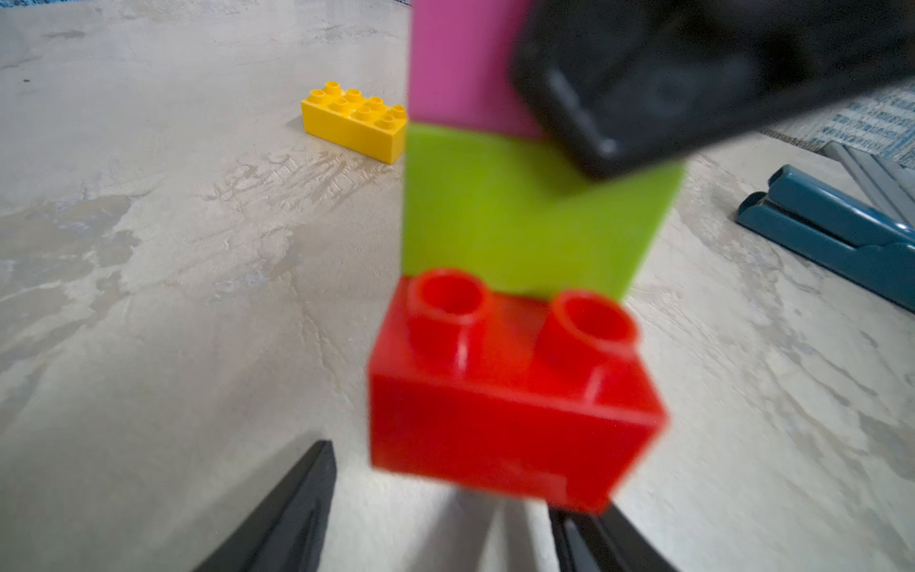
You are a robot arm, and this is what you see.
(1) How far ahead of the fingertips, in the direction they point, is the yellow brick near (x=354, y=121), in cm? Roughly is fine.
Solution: Roughly 15 centimetres ahead of the tips.
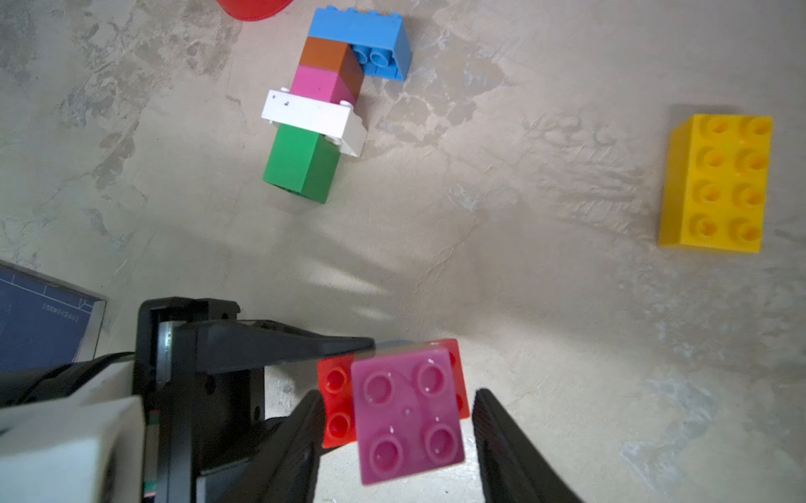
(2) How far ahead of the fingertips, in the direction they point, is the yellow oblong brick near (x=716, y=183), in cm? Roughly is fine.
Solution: Roughly 8 centimetres ahead of the tips.
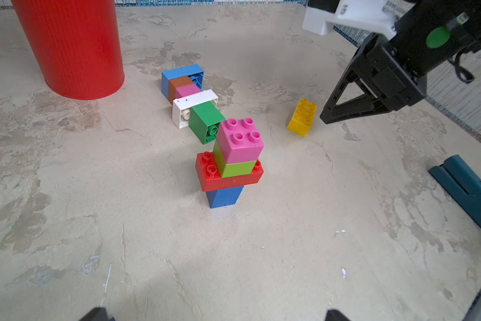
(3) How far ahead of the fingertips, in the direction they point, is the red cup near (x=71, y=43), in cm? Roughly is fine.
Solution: Roughly 24 centimetres ahead of the tips.
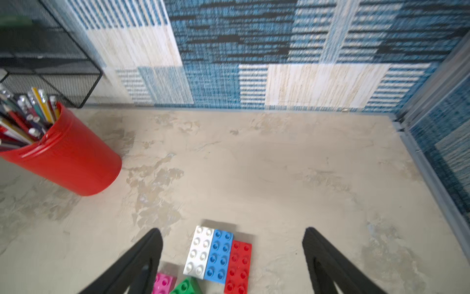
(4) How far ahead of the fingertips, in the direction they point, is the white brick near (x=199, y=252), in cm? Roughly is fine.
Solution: Roughly 10 centimetres ahead of the tips.
